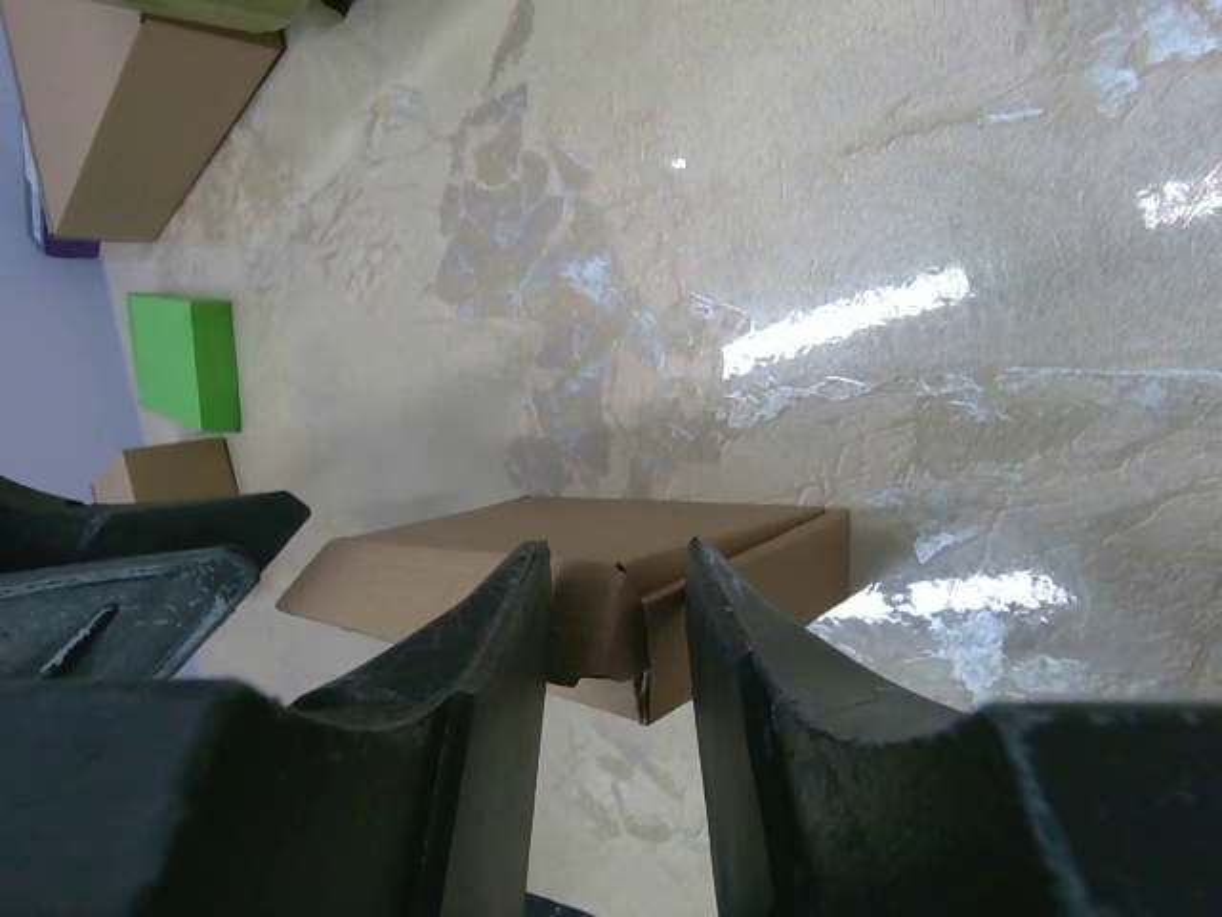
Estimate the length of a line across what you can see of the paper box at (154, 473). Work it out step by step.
True size ≈ 9.1 cm
Opposite edges: (99, 478), (232, 467)
Apparent size = √((232 - 99)² + (478 - 467)²) = 133 px
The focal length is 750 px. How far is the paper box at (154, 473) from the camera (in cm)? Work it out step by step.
Distance from the camera = focal length · true size / apparent size = 750 · 9.1 / 133 = 51.3 cm
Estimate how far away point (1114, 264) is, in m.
0.15
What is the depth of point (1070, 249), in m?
0.15
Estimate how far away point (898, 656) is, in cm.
19.7
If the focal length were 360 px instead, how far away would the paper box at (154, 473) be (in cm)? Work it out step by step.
Distance from the camera = focal length · true size / apparent size = 360 · 9.1 / 133 = 24.6 cm
